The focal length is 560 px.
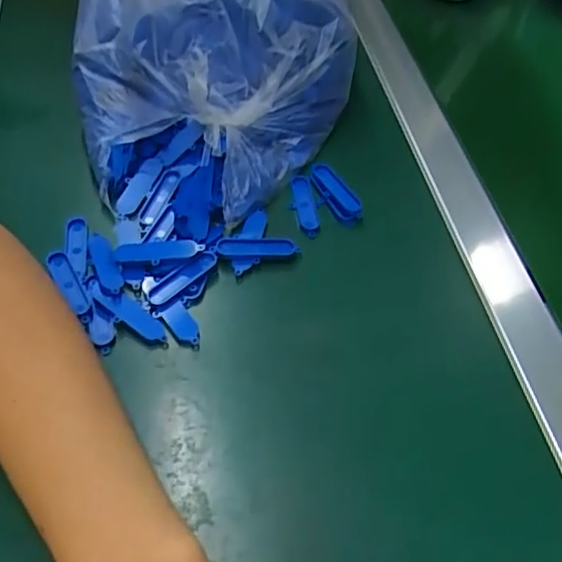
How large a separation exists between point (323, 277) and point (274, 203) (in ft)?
0.22

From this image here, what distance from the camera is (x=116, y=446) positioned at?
9.82 inches

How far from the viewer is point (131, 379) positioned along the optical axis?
0.33 m

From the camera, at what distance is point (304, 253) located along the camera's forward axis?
0.39 metres

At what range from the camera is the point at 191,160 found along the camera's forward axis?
42.5 cm

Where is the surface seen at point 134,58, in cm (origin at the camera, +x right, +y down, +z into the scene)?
(-10.3, -15.6, 39.3)

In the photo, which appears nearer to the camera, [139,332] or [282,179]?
[139,332]

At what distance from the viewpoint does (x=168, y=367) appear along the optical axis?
331 millimetres

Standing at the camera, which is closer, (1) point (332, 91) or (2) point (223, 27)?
(2) point (223, 27)

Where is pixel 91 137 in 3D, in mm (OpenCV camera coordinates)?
(-137, -104, 406)

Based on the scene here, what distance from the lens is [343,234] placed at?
39.7cm

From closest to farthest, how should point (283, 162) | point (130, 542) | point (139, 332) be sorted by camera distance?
point (130, 542) < point (139, 332) < point (283, 162)

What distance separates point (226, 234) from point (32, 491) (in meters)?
0.20

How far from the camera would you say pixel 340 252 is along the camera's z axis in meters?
0.39

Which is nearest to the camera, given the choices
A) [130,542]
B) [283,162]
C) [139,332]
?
[130,542]

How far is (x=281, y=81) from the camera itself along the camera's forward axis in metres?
0.40

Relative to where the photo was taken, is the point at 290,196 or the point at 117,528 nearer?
the point at 117,528

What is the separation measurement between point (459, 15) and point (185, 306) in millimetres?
474

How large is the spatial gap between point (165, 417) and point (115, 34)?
28.2 centimetres

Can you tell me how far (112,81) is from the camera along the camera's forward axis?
16.36 inches

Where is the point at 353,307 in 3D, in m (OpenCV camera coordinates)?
(0.050, 0.018, 0.382)

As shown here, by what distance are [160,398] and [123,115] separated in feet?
0.69

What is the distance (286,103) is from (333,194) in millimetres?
77
